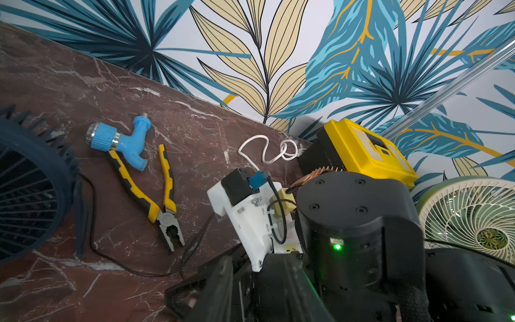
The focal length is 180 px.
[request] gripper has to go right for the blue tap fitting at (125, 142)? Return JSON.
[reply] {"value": false}
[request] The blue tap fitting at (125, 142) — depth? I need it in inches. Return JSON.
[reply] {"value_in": 11.1}
